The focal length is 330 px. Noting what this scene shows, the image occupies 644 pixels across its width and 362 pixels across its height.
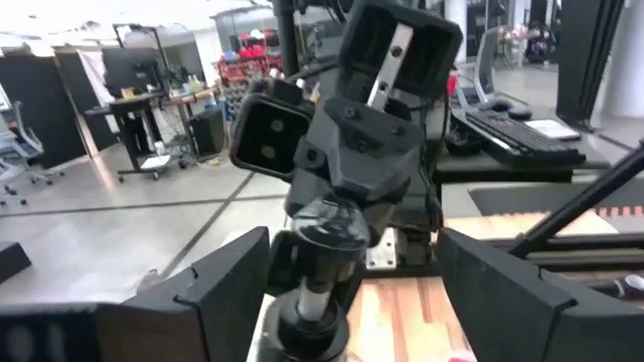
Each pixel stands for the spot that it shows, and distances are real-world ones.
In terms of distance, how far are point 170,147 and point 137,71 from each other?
977 millimetres

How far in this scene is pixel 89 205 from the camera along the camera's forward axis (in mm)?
3365

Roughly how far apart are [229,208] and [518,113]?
92.72 inches

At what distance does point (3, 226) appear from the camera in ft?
10.410

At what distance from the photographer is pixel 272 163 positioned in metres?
0.212

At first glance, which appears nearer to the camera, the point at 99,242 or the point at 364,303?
the point at 364,303

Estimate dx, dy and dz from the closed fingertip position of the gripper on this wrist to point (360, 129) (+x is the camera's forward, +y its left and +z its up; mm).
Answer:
(58, -8, 47)

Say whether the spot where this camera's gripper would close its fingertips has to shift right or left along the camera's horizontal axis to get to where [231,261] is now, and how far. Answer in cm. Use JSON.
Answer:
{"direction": "left", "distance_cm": 3.2}

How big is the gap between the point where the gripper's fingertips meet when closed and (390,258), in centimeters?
47.0

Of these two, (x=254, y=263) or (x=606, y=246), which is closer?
(x=254, y=263)

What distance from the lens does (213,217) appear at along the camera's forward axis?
2.735 m

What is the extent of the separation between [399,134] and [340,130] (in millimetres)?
32

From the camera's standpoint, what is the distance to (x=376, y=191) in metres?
0.120

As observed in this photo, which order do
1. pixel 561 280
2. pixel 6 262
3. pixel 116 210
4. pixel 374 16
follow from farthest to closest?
pixel 116 210 → pixel 6 262 → pixel 374 16 → pixel 561 280

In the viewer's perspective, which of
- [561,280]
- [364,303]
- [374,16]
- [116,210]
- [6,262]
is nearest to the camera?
[561,280]

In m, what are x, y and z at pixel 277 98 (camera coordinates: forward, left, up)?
(0.203, 0.030, 0.054)

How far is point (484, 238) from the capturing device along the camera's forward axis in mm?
577

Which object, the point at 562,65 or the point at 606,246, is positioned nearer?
the point at 606,246

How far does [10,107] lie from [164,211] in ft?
6.851

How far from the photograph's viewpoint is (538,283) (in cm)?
6.8

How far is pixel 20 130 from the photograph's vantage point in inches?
134.22

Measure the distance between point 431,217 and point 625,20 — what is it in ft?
13.186

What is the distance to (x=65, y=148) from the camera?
12.129 ft

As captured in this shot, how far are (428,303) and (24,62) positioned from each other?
4620 mm

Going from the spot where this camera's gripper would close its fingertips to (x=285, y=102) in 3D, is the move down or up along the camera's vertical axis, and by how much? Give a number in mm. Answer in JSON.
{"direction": "up", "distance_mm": 71}

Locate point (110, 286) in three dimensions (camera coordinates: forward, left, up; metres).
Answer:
(2.065, 1.374, -0.654)

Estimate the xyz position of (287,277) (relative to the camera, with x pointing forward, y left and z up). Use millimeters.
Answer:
(188, 22, -54)
